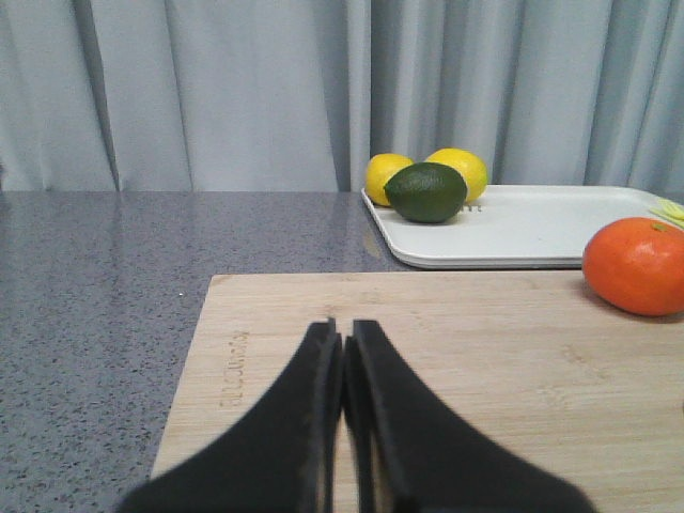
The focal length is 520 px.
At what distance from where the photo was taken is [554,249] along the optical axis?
500 mm

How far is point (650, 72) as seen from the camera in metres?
0.719

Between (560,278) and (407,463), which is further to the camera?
(560,278)

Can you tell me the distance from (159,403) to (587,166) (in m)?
0.701

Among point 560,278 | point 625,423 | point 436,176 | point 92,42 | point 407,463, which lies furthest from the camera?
point 92,42

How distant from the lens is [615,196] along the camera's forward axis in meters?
0.707

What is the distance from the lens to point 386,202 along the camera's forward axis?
1.998 feet

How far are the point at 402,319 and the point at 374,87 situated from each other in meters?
0.444

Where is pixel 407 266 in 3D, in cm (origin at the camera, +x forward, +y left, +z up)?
(45.8, -5.7, -3.0)

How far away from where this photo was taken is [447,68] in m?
0.713

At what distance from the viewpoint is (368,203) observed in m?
0.606

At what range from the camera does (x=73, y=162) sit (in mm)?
644

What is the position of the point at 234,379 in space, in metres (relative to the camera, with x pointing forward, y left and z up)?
(0.261, 0.054, -0.073)

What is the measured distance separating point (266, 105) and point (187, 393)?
0.471 m

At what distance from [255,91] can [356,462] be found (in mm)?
598

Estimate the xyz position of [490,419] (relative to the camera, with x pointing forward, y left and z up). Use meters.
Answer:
(0.239, -0.067, -0.085)

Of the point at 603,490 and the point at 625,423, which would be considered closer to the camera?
the point at 603,490

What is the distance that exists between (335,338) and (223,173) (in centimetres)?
59.5

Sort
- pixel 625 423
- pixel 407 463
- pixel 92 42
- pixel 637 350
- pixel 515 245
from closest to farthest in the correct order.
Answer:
pixel 407 463 < pixel 625 423 < pixel 637 350 < pixel 515 245 < pixel 92 42

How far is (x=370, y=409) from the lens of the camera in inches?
3.42

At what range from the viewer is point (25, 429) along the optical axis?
246 mm

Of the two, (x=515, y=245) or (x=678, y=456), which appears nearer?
(x=678, y=456)

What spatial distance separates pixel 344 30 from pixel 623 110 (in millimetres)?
400
